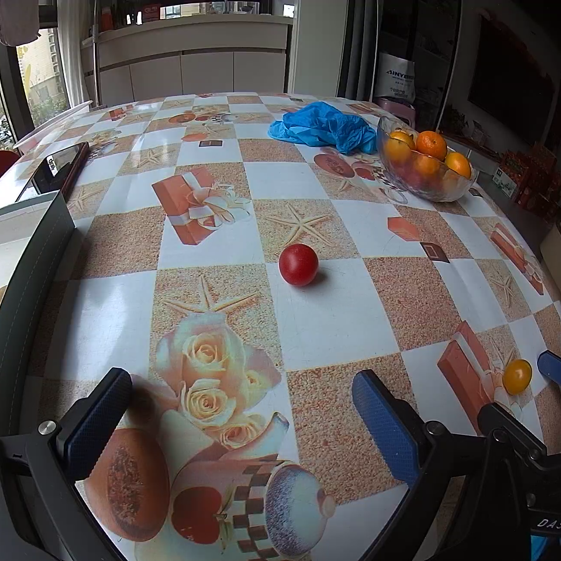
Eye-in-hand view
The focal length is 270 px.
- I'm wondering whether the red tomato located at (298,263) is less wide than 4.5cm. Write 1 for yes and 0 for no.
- 1
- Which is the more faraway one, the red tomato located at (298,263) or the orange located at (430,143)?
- the orange
